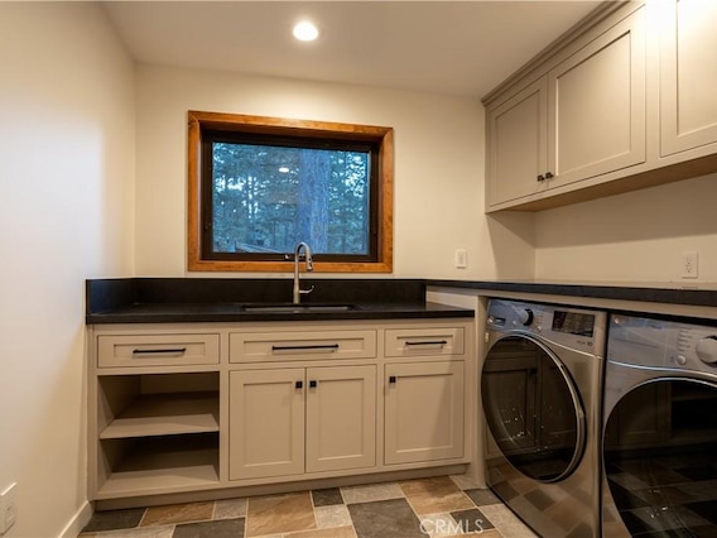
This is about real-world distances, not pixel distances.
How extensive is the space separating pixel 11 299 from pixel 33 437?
1.46 ft

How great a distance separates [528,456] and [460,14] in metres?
1.86

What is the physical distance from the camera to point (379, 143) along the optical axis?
2.50 m

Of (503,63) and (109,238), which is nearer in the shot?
(109,238)

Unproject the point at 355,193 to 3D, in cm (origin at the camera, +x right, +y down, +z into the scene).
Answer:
(-2, -48, 250)

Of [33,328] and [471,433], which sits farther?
[471,433]

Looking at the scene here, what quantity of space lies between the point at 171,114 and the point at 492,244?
208 centimetres

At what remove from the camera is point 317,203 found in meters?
2.44

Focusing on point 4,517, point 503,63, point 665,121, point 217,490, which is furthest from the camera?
point 503,63

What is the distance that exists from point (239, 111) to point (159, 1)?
65cm

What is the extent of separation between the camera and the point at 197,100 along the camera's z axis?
2.17 meters

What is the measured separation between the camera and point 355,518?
159cm

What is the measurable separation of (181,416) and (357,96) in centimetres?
199

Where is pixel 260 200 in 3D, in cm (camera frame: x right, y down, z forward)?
(-60, -42, 236)

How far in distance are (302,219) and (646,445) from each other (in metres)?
1.92

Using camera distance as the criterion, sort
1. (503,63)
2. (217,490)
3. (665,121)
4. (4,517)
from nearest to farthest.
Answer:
(4,517)
(665,121)
(217,490)
(503,63)

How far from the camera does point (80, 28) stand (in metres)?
1.45

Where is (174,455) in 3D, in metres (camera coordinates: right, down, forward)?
(-0.89, 0.90, 1.87)

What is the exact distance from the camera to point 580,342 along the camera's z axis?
4.23ft

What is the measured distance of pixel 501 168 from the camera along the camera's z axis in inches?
93.9

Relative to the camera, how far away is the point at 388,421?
1.81 m

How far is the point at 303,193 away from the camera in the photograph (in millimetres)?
2424

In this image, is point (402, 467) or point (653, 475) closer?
point (653, 475)
